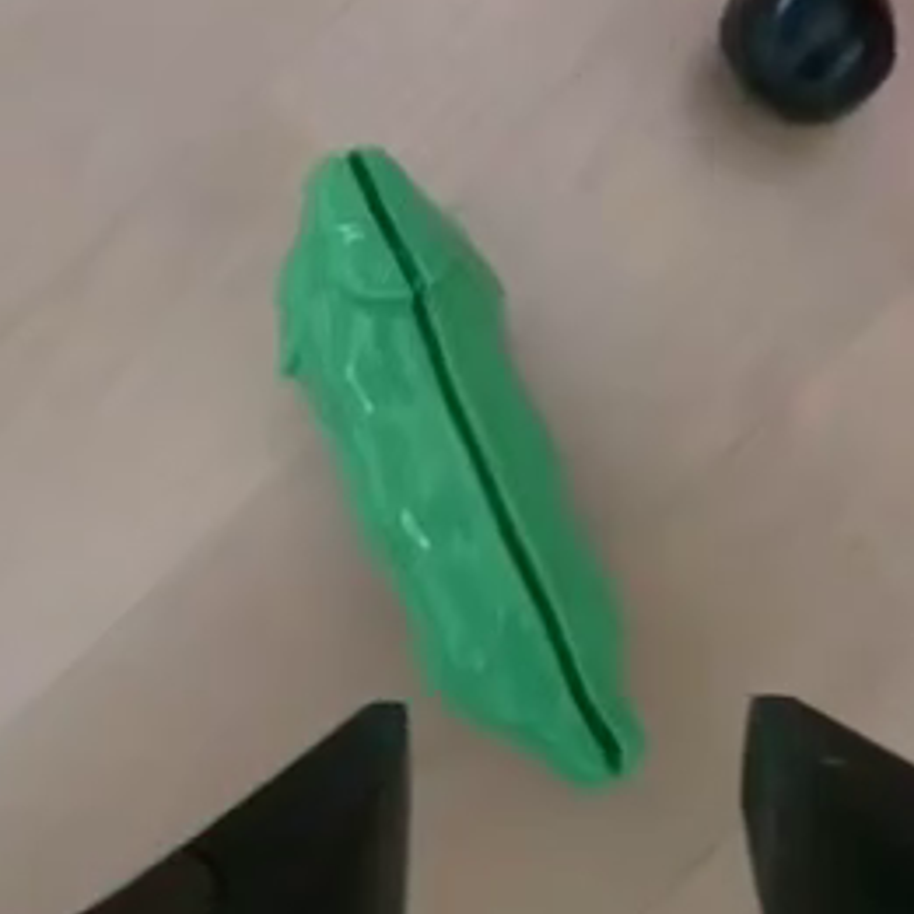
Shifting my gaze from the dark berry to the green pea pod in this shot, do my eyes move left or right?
left
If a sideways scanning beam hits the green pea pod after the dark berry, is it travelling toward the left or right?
left
